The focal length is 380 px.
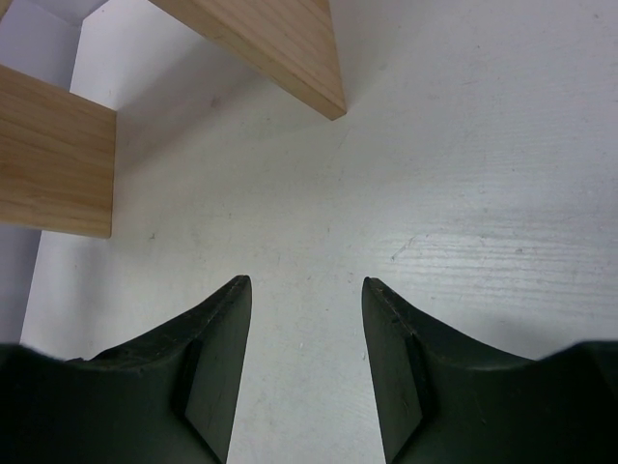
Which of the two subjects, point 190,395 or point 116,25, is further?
point 116,25

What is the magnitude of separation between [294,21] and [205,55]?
213 millimetres

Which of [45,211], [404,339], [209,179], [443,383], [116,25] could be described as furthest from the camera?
[116,25]

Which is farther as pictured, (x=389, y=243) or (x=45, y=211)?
(x=45, y=211)

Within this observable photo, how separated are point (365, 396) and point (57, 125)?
0.51 m

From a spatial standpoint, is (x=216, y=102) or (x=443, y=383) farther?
(x=216, y=102)

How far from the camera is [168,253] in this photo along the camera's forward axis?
1.380 ft

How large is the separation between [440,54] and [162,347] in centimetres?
25.6

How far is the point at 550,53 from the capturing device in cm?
21.1

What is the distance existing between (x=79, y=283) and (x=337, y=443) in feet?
1.55

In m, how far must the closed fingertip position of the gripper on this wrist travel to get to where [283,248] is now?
0.17

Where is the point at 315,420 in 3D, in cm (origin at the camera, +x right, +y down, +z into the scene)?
(0.6, 13.5, 26.9)

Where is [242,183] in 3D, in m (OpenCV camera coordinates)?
(-0.061, -0.045, 0.360)

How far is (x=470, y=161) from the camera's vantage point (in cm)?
23.0

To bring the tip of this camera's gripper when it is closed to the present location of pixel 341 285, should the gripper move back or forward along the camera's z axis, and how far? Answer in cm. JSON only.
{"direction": "forward", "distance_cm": 12.4}

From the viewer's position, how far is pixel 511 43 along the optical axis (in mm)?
225

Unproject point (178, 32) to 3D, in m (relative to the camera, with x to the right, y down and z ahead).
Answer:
(-0.168, -0.258, 0.490)

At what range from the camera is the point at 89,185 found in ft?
1.67

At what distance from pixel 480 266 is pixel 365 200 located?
0.09m

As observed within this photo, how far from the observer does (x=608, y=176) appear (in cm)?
18.6

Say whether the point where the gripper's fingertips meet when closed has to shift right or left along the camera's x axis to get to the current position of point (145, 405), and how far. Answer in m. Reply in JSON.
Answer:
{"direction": "left", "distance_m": 0.021}

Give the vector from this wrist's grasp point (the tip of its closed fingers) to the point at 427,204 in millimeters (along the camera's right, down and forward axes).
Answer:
(80, -36, 93)

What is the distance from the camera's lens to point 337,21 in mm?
317

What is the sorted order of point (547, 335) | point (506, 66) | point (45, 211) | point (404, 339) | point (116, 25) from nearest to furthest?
point (404, 339), point (547, 335), point (506, 66), point (45, 211), point (116, 25)

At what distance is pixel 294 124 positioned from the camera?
1.082 ft

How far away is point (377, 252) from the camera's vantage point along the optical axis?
0.26 metres
